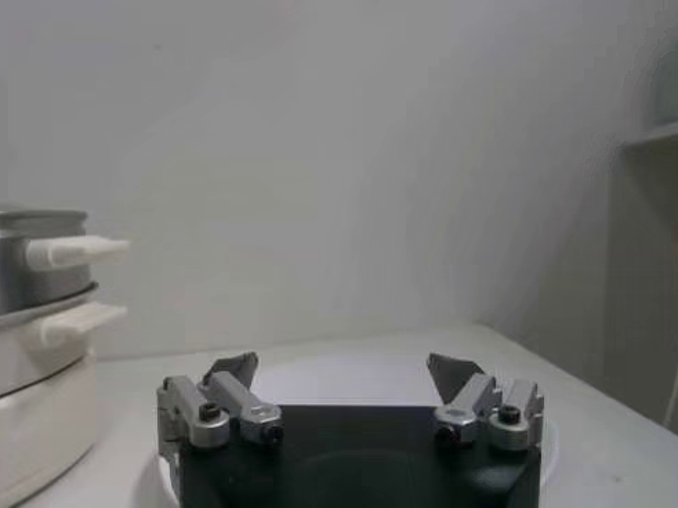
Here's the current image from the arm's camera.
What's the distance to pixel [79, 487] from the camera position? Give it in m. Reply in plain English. It's 0.355 m away.
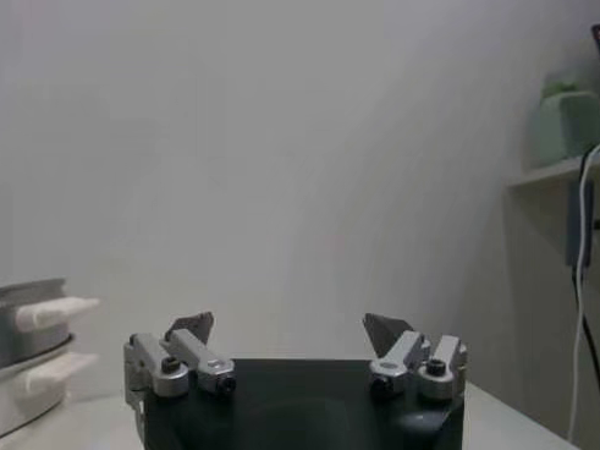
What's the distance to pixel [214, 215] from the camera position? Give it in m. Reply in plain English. It's 0.733 m away.
